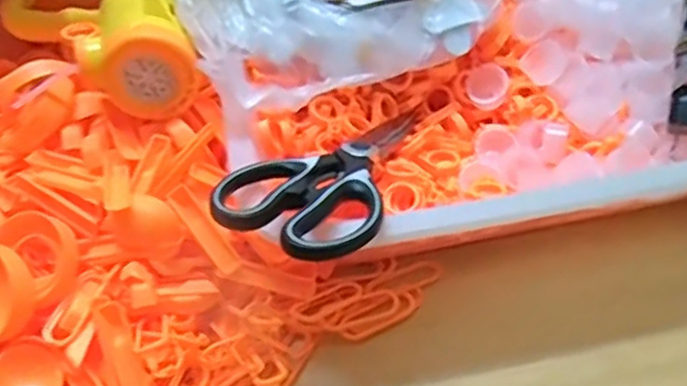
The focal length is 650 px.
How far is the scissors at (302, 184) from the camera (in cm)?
39.7
